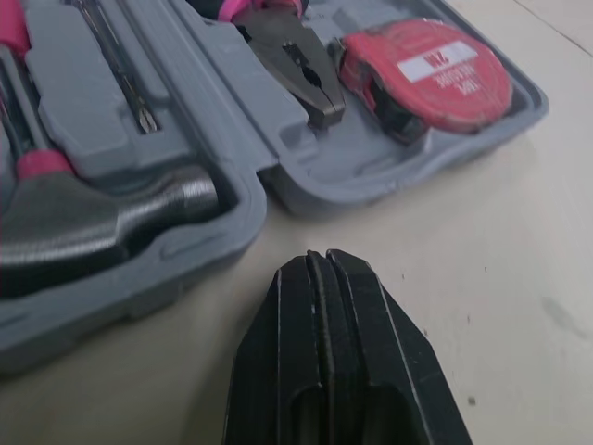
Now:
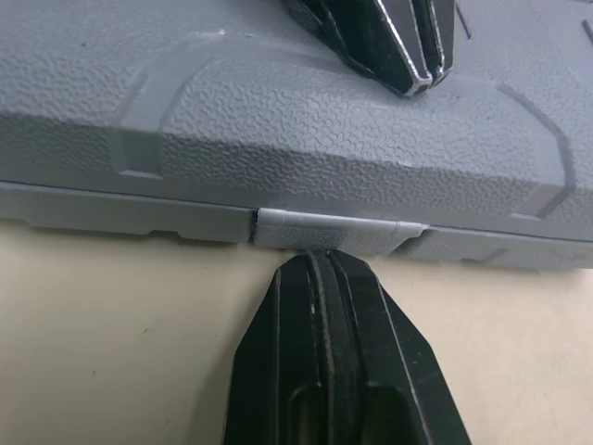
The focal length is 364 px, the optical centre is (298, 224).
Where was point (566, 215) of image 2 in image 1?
moved
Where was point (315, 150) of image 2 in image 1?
moved
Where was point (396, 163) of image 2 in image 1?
moved
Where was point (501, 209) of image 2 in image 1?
moved
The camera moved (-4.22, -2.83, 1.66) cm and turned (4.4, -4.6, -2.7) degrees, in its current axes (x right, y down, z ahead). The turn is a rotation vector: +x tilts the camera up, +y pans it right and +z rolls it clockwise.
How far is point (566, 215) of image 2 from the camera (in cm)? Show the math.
Same point in image 1: it moved, so can't triangulate
Depth by eye ~ 8.0 cm
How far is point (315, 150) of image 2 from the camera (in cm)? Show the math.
Same point in image 1: it moved, so can't triangulate
Depth by eye ~ 6.5 cm
